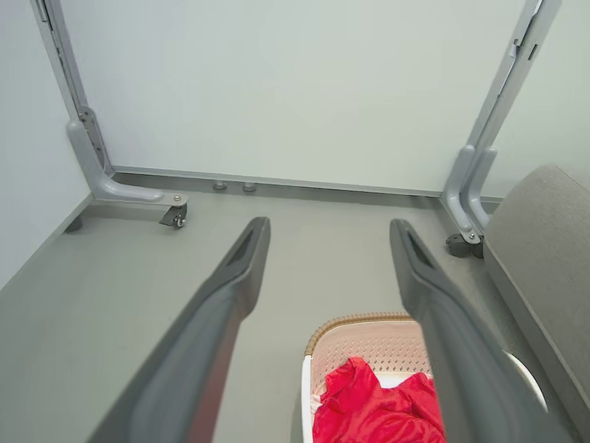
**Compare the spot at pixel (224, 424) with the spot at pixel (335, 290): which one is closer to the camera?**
The spot at pixel (224, 424)

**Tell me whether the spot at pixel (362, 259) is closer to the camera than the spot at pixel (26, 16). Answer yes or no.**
No

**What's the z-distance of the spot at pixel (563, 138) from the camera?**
About 0.750 meters

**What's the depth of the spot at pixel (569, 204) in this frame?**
About 0.466 meters

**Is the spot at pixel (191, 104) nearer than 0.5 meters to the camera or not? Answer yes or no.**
No

